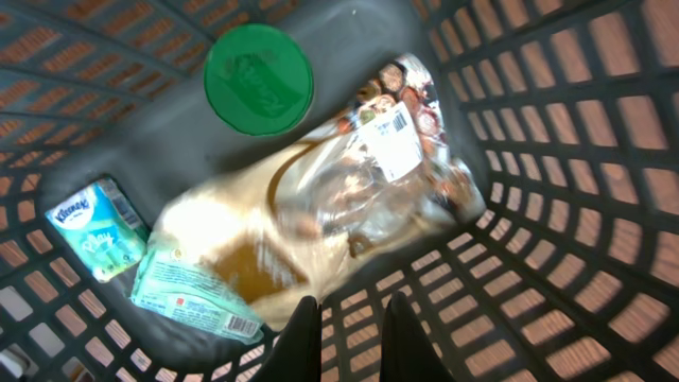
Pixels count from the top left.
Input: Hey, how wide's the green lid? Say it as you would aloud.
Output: six centimetres
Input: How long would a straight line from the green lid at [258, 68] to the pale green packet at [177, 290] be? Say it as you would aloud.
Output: twenty-one centimetres
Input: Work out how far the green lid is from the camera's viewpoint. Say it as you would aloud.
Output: twenty-one centimetres
